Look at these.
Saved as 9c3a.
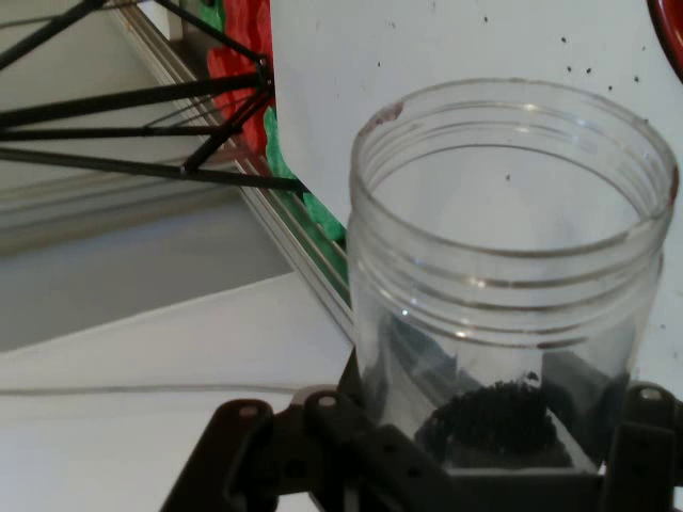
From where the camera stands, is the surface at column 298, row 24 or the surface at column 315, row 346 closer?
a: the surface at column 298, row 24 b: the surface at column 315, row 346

a

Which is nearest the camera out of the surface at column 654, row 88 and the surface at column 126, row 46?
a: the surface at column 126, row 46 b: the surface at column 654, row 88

b

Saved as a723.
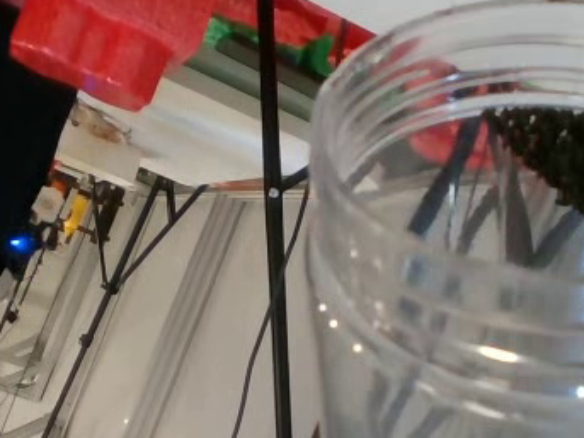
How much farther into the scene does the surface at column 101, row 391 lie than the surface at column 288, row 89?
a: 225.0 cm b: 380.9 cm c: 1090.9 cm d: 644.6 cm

a

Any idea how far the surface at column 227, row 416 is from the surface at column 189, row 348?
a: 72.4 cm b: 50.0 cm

b

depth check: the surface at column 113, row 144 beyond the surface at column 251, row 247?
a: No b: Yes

a

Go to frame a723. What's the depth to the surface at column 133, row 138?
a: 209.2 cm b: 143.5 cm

a

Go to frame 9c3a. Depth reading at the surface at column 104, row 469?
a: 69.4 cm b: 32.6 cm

a

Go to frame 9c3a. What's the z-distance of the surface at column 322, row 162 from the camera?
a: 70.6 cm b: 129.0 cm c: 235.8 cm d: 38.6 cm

a

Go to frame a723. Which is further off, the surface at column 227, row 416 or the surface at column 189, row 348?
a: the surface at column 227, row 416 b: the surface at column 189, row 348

b

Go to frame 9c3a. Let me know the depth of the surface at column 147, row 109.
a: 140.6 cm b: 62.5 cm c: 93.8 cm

a

